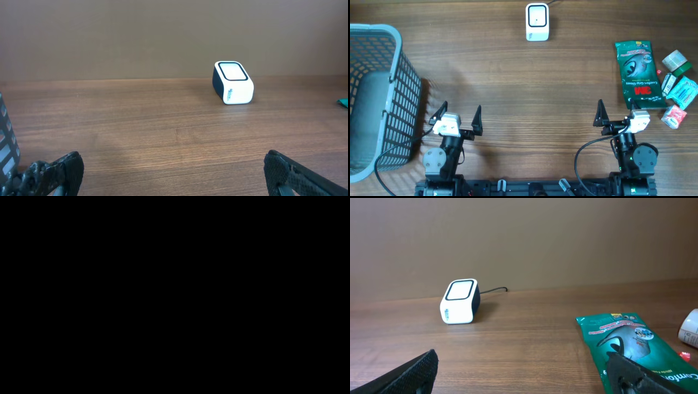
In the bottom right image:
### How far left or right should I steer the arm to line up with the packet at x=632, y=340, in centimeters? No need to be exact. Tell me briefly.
From here, 20 centimetres to the right.

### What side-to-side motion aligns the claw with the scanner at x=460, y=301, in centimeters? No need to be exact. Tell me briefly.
Roughly 17 centimetres to the left.

